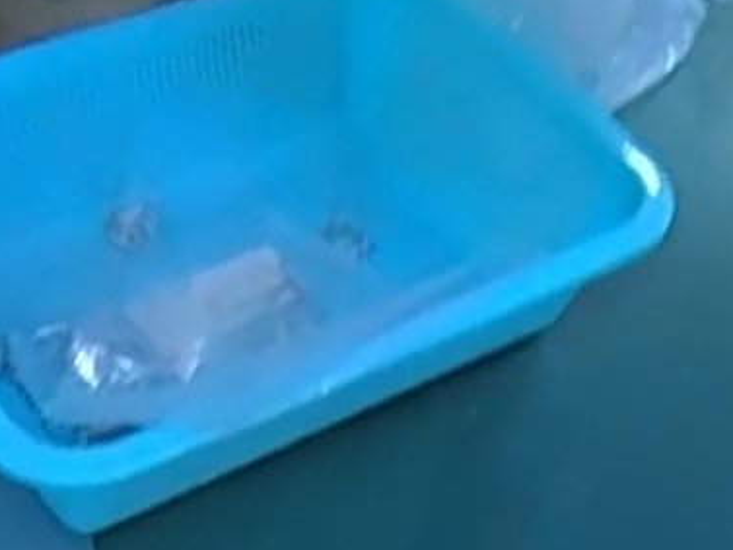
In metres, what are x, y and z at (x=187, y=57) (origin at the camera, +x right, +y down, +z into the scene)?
(-0.072, -0.087, 0.578)

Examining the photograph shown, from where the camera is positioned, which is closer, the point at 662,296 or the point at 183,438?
the point at 183,438

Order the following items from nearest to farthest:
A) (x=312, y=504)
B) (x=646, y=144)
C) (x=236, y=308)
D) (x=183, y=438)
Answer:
(x=183, y=438) < (x=312, y=504) < (x=236, y=308) < (x=646, y=144)

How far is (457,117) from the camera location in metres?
0.58

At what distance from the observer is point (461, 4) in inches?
23.54

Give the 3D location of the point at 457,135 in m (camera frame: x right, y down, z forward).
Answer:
(0.036, -0.056, 0.582)

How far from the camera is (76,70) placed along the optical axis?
1.828ft

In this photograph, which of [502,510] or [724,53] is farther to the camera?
[724,53]

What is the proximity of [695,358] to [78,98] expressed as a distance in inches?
10.35

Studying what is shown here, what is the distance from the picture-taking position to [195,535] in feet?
1.57

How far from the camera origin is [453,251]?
575mm

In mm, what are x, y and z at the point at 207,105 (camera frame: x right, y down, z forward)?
(-64, -68, 579)

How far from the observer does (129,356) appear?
1.670 feet

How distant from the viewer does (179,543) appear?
1.564 feet

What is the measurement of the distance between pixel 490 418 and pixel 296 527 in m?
0.09

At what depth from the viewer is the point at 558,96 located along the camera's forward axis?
584mm

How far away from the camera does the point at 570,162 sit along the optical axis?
577 millimetres

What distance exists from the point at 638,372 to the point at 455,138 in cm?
11.7

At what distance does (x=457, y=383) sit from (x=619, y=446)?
0.06 metres

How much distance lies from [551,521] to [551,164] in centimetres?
14.7

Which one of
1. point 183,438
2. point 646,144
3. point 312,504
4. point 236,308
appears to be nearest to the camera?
point 183,438

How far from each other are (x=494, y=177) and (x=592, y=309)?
6.7 cm

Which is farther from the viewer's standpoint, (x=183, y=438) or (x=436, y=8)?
(x=436, y=8)
